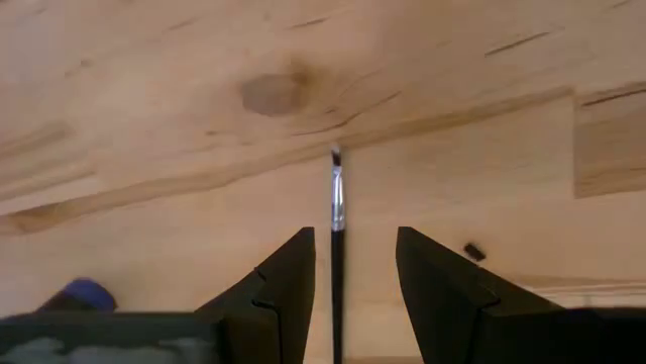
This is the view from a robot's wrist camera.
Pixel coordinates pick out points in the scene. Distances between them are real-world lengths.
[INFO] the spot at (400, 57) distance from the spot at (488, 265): 9.7 cm
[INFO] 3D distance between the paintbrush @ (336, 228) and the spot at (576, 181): 9.5 cm
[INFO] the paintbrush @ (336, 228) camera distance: 14.9 cm
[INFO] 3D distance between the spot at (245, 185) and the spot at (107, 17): 8.6 cm
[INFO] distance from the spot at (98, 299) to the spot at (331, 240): 16.6 cm
